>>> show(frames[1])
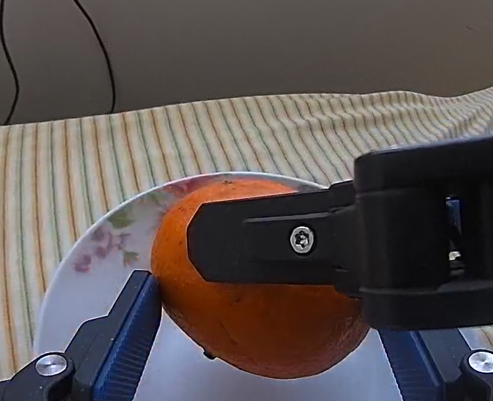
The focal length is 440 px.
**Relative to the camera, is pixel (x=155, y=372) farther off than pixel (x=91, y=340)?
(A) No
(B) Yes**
(B)

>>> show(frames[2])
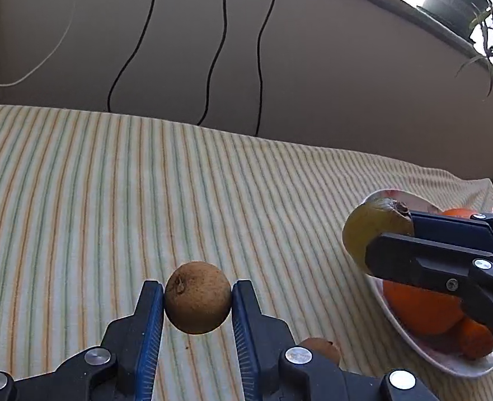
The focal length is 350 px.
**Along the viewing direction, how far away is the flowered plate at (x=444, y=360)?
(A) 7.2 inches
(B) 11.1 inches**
(A)

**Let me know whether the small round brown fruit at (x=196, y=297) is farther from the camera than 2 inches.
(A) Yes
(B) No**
(A)

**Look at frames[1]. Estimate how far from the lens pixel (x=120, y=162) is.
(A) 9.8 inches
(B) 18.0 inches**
(A)

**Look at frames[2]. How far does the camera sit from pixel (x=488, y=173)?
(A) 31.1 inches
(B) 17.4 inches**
(A)

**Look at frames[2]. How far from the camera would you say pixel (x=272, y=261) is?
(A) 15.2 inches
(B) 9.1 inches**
(B)

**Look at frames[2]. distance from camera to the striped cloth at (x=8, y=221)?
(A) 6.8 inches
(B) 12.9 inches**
(A)

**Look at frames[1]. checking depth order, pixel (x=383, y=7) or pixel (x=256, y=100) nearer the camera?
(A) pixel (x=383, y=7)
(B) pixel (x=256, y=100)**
(B)

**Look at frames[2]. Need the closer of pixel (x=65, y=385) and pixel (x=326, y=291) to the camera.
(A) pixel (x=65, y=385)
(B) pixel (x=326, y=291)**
(A)

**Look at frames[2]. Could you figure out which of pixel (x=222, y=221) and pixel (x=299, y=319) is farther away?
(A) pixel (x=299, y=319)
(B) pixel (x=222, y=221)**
(B)

